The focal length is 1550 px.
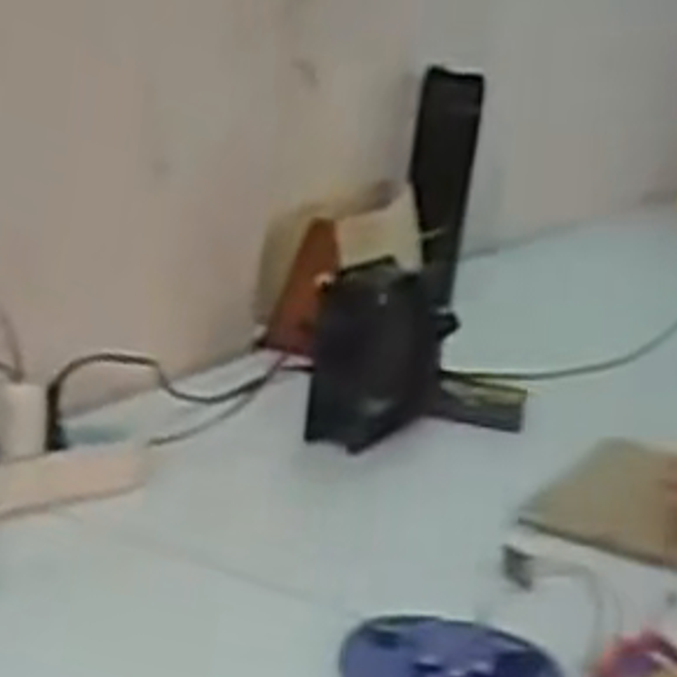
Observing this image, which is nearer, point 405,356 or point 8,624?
point 8,624

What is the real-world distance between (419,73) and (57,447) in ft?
2.26

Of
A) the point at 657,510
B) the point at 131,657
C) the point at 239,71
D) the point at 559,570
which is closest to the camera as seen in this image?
the point at 131,657

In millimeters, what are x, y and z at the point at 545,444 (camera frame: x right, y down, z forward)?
(146, 76, 1099)

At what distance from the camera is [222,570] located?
2.639ft

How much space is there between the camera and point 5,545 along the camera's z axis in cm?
79.7

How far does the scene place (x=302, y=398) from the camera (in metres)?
1.13

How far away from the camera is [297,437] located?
1.04m

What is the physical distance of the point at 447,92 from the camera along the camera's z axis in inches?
60.19

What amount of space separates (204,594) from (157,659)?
0.08 m

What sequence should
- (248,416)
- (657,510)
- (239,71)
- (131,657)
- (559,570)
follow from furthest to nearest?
(239,71) > (248,416) > (657,510) > (559,570) > (131,657)

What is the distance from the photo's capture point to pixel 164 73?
1192 millimetres

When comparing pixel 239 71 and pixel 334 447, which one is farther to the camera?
pixel 239 71

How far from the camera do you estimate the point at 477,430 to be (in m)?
1.10

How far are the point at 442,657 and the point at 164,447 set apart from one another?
0.31 metres

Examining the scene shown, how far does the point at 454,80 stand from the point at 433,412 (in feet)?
1.67

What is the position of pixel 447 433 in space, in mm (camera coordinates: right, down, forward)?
(77, 67, 1096)

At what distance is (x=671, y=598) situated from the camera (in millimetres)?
868

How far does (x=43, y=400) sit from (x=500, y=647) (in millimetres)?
299

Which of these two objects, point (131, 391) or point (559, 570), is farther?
point (131, 391)

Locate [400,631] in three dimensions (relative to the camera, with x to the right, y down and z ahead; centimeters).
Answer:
(3.0, 14.0, 73.4)

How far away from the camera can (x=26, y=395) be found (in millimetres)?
856

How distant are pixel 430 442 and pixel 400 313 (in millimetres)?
93
